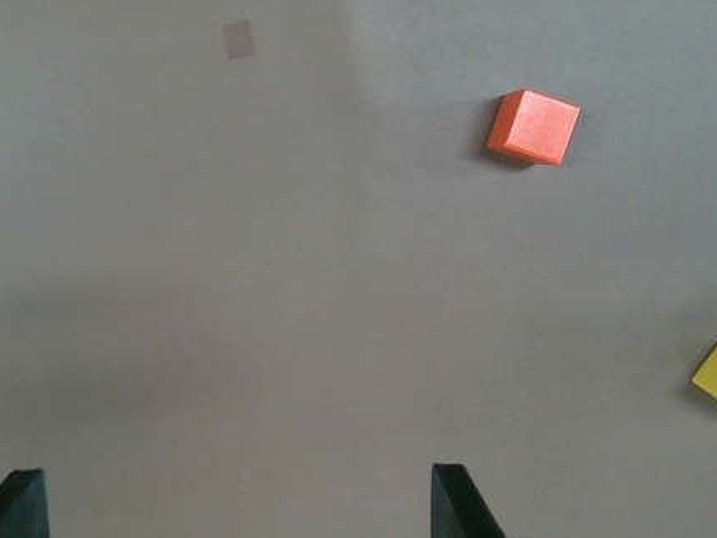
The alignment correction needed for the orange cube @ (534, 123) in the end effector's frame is 21 centimetres to the right and 12 centimetres up.
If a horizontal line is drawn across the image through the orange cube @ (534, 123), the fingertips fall below it.
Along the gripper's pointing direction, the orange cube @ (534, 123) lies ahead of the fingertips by 37 centimetres.
